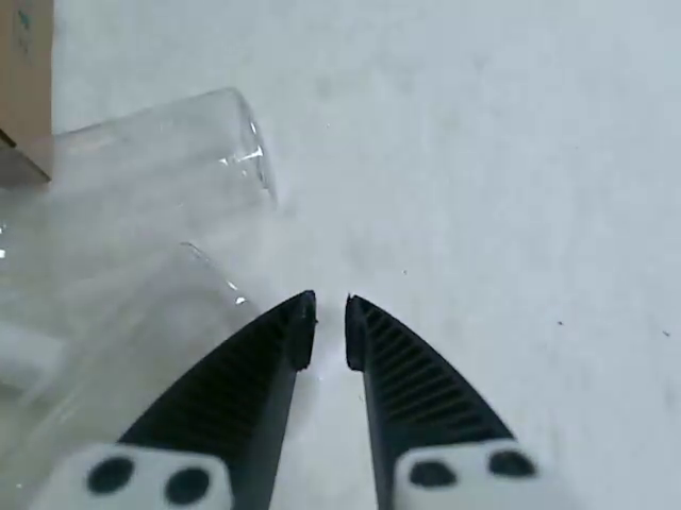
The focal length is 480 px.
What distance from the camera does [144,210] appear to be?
0.579 ft

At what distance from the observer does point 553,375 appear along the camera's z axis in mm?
184

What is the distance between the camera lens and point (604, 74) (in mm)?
232

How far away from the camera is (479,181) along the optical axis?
203mm

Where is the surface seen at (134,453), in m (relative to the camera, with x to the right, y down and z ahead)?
(-0.034, 0.031, 0.075)

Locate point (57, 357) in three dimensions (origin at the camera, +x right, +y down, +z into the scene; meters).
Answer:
(-0.095, 0.033, 0.157)

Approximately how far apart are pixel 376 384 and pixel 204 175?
4.61 inches

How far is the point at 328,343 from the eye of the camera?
174 mm

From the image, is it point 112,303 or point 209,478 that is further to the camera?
point 112,303

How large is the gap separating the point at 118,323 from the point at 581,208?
18.9cm

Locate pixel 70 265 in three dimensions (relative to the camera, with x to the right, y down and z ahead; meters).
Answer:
(-0.097, 0.003, 0.167)

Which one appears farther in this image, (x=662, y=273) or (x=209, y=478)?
(x=662, y=273)

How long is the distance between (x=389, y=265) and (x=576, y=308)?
78 mm

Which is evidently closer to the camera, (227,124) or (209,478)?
(209,478)

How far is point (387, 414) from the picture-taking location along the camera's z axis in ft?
0.307

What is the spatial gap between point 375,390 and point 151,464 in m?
0.046

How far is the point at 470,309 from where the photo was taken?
0.612ft

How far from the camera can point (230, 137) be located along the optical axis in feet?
0.626

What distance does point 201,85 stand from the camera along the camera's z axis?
19.6 centimetres

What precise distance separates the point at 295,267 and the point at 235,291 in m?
0.023

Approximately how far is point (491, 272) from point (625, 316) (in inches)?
2.30
